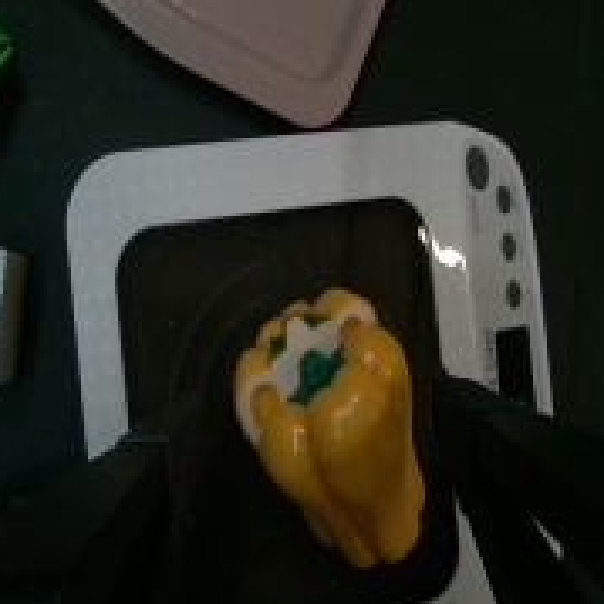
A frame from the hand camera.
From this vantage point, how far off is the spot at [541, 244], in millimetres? About 226 millimetres.
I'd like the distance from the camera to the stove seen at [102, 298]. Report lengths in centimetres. About 18.0 centimetres.
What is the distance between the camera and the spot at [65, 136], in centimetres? About 19.7 centimetres.
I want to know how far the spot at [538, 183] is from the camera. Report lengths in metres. About 0.227 metres.
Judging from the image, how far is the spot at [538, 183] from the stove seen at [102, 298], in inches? About 7.1 inches.
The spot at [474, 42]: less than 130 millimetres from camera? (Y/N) N.
